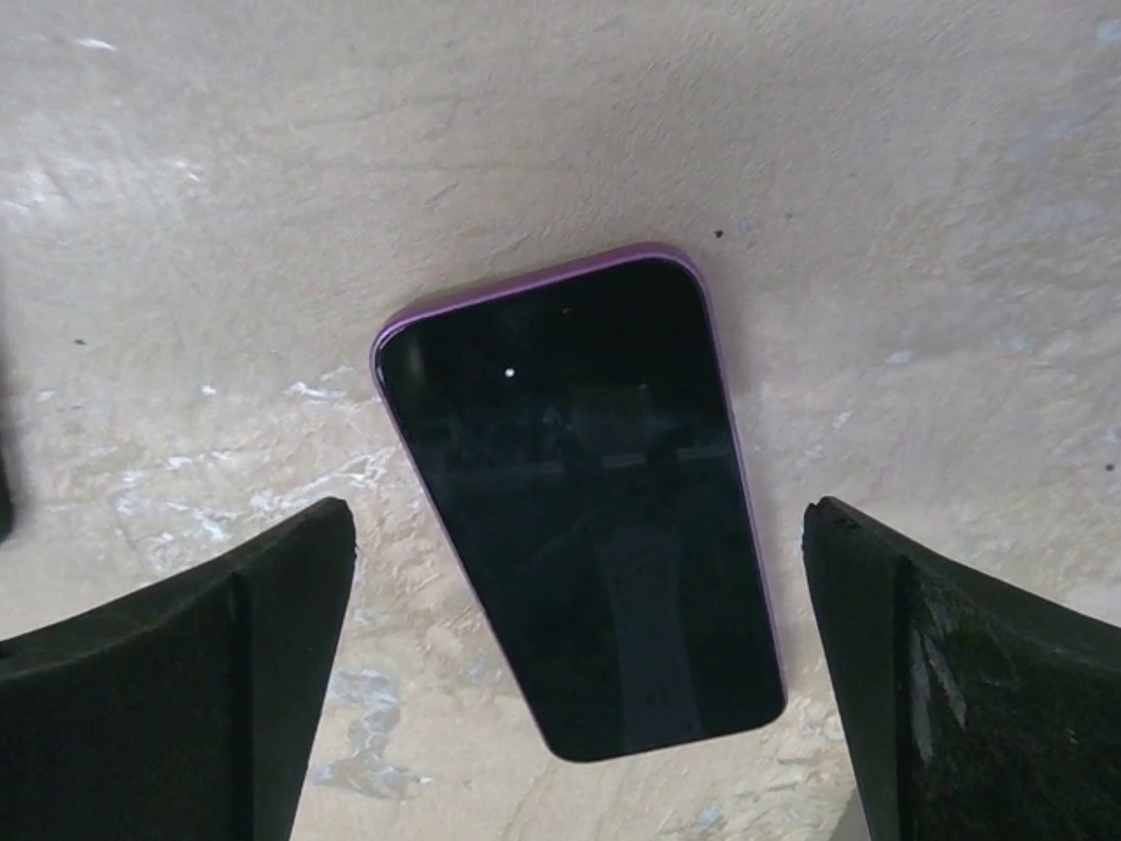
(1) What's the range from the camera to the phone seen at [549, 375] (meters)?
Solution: 0.160 m.
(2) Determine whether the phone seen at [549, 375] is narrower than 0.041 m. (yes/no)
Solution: No.
